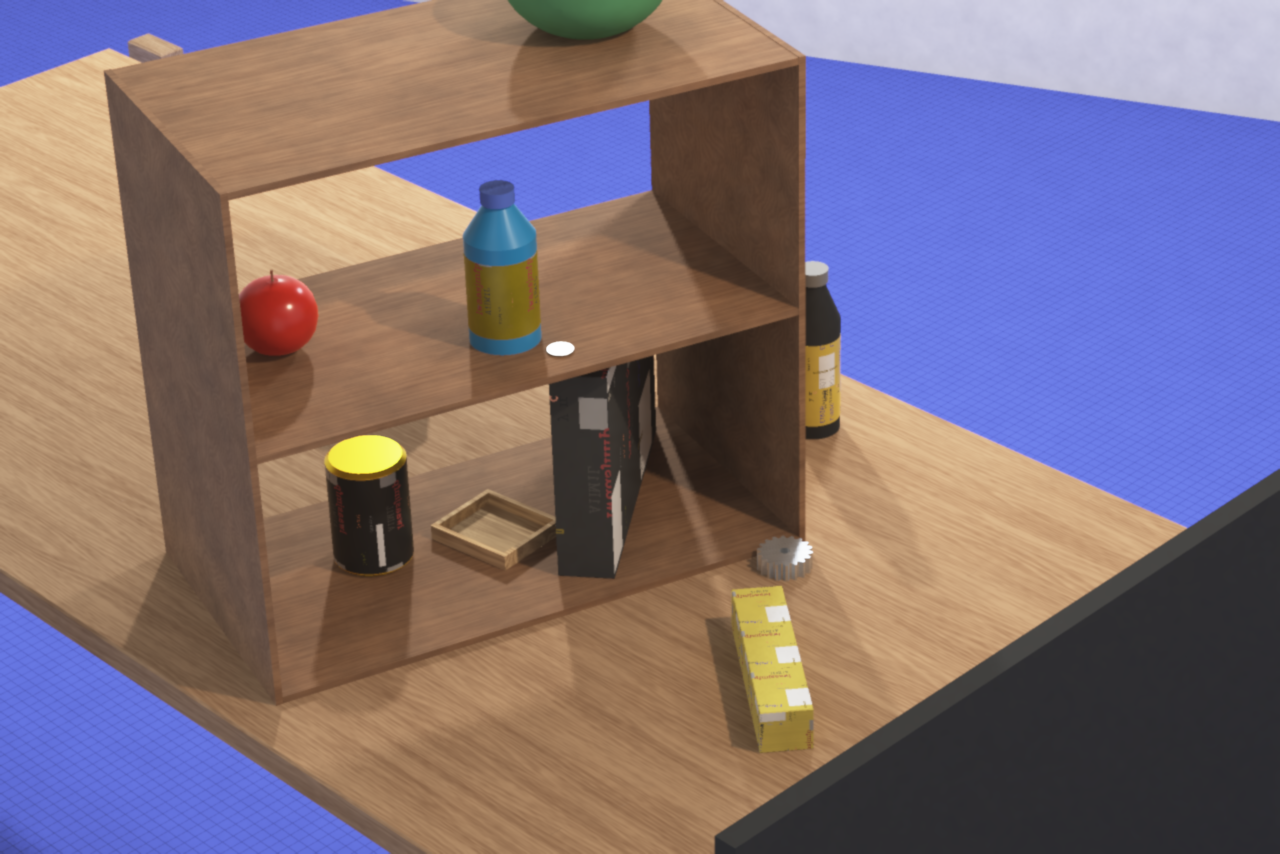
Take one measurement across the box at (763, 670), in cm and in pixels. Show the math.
True span ≈ 5.0 cm
Edges: (743, 675), (800, 662)
Span in the image = √((800 − 743)² + (675 − 662)²) = 58 px
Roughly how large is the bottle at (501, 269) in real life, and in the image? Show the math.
True span ≈ 15.3 cm
Edges: (496, 180), (506, 354)
Span in the image = √((506 − 496)² + (354 − 180)²) = 174 px
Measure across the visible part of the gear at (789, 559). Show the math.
True span ≈ 5.0 cm
Edges: (757, 559), (812, 559)
Span in the image = 812 − 757 = 55 px
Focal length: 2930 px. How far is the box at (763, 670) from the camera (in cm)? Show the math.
Distance from the camera = focal length × true span / span in the image = 2930 × 5.0 / 58 = 252.6 cm
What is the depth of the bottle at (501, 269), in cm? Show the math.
Distance from the camera = focal length × true span / span in the image = 2930 × 15.3 / 174 = 257.6 cm
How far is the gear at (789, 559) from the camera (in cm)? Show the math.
Distance from the camera = focal length × true span / span in the image = 2930 × 5.0 / 55 = 266.4 cm
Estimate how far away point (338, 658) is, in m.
2.561
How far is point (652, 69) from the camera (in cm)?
245.6
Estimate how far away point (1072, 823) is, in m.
2.335
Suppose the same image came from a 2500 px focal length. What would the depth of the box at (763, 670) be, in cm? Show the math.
Distance from the camera = focal length × true span / span in the image = 2500 × 5.0 / 58 = 215.5 cm
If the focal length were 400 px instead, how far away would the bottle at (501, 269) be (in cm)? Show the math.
Distance from the camera = focal length × true span / span in the image = 400 × 15.3 / 174 = 35.2 cm
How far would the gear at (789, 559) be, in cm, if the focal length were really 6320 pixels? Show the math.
Distance from the camera = focal length × true span / span in the image = 6320 × 5.0 / 55 = 574.5 cm
